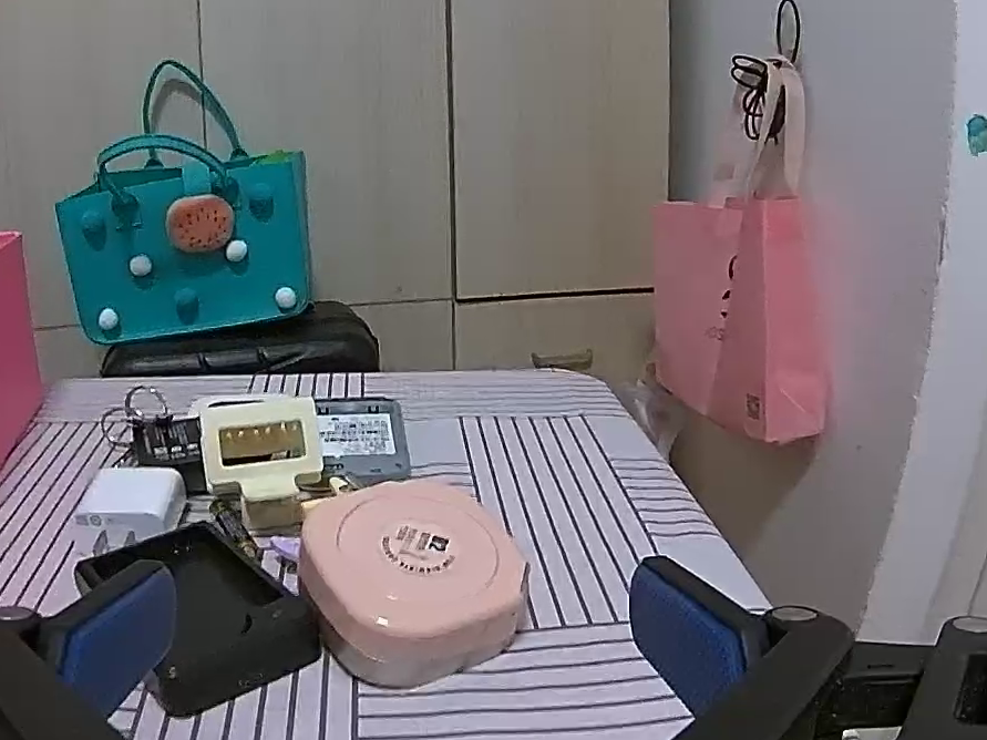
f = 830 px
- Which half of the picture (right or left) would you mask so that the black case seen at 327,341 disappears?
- left
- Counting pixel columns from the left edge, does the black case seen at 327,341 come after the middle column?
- no
